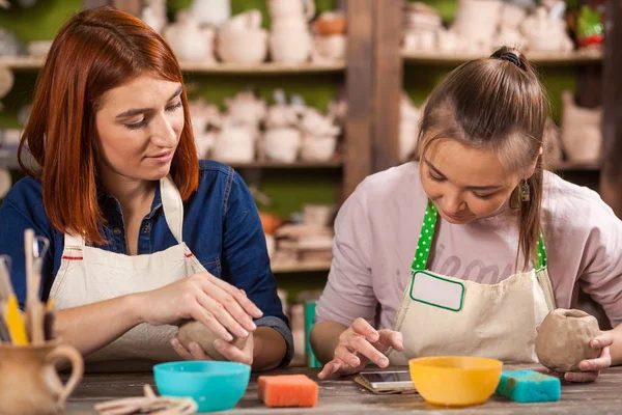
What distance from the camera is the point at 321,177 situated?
3.97m

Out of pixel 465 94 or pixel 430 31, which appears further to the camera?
pixel 430 31

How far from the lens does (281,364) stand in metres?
1.67

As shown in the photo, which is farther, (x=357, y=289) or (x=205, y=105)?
(x=205, y=105)

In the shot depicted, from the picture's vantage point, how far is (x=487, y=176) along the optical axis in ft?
5.01

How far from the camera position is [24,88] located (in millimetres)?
3754

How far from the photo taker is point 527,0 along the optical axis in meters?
3.83

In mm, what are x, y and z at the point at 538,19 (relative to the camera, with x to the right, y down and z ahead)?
(1038, -858, 3734)

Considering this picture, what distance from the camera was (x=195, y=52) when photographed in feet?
11.6

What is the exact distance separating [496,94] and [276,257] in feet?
7.15

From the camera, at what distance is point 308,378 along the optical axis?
1336 millimetres

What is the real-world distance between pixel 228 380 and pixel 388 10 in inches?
106

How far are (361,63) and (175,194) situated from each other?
77.7 inches

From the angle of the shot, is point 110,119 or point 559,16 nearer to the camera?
point 110,119

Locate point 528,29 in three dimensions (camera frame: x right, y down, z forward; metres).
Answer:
(0.99, -0.81, 3.75)

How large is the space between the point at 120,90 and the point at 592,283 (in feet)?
3.58

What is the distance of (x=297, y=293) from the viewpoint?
3.95 metres

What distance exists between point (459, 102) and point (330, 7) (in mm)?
2433

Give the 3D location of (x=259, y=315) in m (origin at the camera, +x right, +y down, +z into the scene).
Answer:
(-0.08, 0.18, 1.33)

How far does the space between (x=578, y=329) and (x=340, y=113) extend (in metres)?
2.39

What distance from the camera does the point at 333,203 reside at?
3949mm
